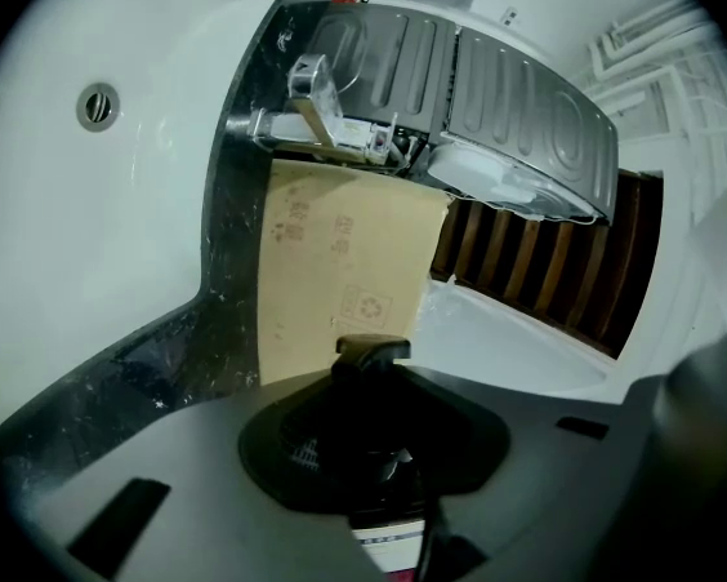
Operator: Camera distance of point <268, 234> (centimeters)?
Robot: approximately 28.3 cm
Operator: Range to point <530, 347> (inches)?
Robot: approximately 41.3 in
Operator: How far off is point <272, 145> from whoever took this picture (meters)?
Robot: approximately 0.203 m
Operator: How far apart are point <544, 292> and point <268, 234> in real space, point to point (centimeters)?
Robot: approximately 179.3 cm
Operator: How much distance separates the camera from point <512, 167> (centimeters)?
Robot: approximately 45.0 cm
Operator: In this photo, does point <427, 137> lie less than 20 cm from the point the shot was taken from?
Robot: no
